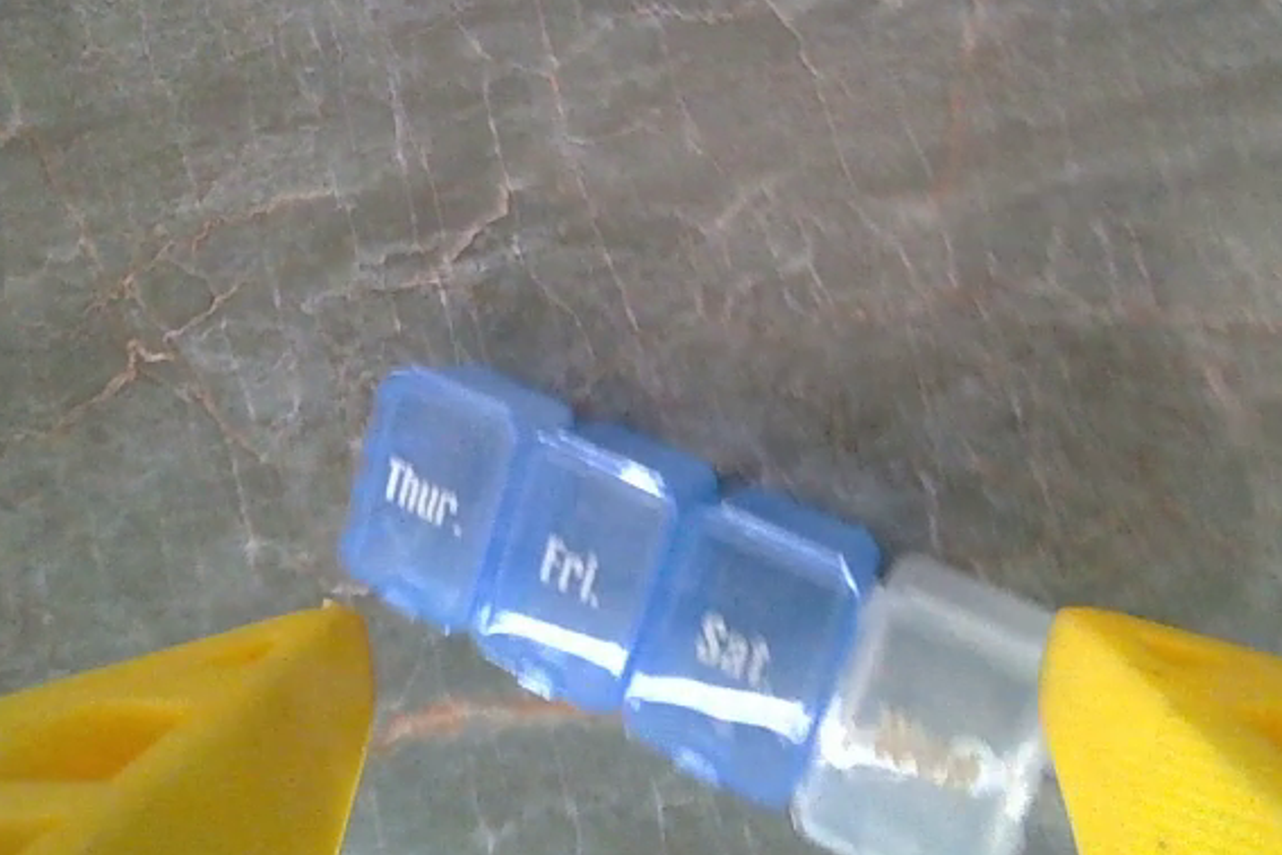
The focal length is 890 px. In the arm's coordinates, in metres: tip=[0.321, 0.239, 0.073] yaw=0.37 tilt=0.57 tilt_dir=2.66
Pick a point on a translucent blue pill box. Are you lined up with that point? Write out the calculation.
Translucent blue pill box: at (451, 433)
Spot straight below the gripper: (798, 560)
Error right in the image ~ -0.058 m
Error up in the image ~ 0.015 m
Image right, in the arm's axes = (cos(yaw), sin(yaw)) = (cos(0.37), sin(0.37)) = (0.932, 0.362)
Image up, in the arm's axes = (-sin(yaw), cos(yaw)) = (-0.362, 0.932)
Move = error right * image right + error up * image up = -0.058 * (0.932, 0.362) + 0.015 * (-0.362, 0.932) = (-0.059, -0.007) m
Target = tip + move = (0.321, 0.239) + (-0.059, -0.007) = (0.262, 0.232) m
Distance to move = sqrt((-0.059)**2 + (-0.007)**2) = 0.059 m
Lined up (within 0.02 m)? 0.059 >= 0.02, so no
